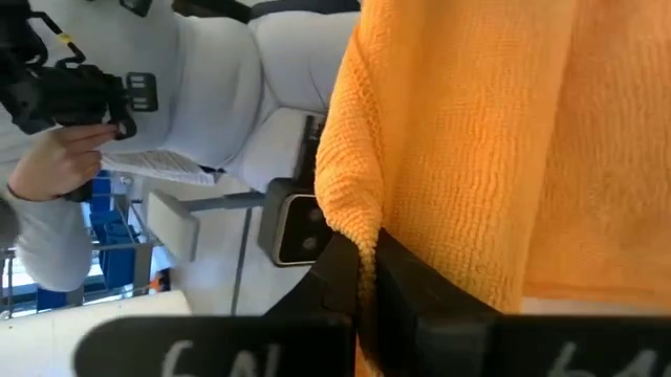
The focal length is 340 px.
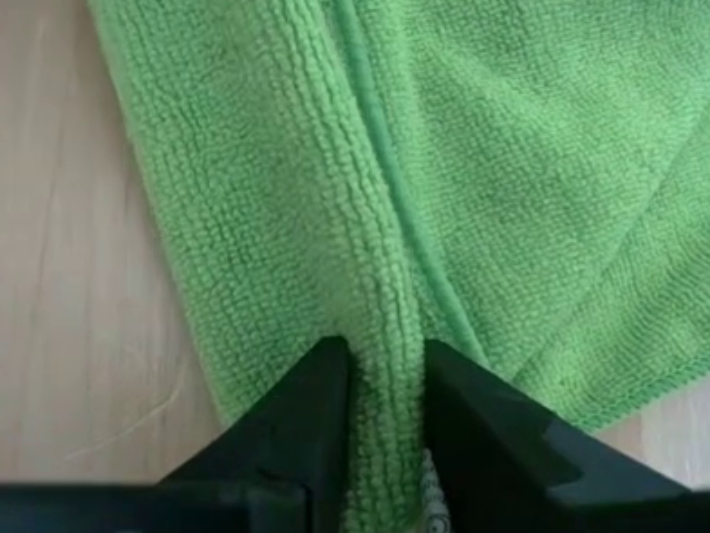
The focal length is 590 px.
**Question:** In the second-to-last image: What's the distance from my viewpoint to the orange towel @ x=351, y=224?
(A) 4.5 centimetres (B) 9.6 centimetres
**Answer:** (B)

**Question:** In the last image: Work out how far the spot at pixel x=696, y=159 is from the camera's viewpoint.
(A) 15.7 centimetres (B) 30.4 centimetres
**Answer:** (A)

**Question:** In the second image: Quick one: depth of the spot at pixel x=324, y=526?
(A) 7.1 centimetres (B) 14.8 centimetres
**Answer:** (A)

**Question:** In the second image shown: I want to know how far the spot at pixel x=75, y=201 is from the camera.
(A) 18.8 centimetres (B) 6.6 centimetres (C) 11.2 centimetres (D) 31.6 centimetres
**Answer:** (C)

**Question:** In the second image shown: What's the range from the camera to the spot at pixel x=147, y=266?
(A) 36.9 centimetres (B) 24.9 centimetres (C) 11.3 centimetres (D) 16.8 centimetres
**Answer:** (C)

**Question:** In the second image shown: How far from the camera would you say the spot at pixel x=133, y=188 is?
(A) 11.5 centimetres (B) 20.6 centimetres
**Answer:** (A)

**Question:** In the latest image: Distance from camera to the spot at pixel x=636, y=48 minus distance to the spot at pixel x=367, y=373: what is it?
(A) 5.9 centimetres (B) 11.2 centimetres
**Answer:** (A)

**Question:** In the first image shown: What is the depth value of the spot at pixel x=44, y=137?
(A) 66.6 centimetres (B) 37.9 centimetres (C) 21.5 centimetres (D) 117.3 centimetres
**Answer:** (B)

